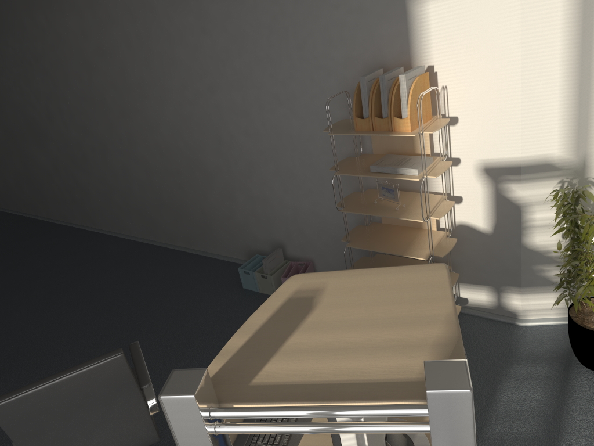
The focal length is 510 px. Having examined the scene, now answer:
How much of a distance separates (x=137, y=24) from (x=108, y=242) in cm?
256

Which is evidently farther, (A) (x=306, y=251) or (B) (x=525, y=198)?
(A) (x=306, y=251)

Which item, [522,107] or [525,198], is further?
[525,198]

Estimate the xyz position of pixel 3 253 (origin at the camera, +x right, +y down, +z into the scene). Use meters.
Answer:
(-3.46, 0.36, 6.06)

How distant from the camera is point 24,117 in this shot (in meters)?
6.01

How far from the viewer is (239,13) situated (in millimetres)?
3520

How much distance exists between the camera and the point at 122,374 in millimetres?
2026

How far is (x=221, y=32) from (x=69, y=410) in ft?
8.88

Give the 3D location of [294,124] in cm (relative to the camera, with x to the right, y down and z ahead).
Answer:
(-2, -70, 367)

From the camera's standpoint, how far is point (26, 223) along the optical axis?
6.91m

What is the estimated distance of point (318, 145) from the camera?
3.62 m

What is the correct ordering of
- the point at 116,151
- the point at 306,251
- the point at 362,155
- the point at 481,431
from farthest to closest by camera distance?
the point at 116,151 → the point at 306,251 → the point at 362,155 → the point at 481,431

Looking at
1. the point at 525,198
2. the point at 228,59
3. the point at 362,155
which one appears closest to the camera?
the point at 525,198

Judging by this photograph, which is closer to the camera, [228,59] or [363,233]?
[363,233]

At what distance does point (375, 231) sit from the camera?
11.2ft

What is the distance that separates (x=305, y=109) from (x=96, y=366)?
2236 millimetres

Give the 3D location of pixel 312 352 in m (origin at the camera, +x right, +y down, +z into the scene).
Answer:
(0.03, 0.27, 1.09)

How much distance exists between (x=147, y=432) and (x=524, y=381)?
200 cm

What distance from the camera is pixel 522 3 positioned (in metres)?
2.50

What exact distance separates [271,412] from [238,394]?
112 mm

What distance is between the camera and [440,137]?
3052 millimetres

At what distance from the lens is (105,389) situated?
2.03 metres

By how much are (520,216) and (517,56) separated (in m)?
0.90
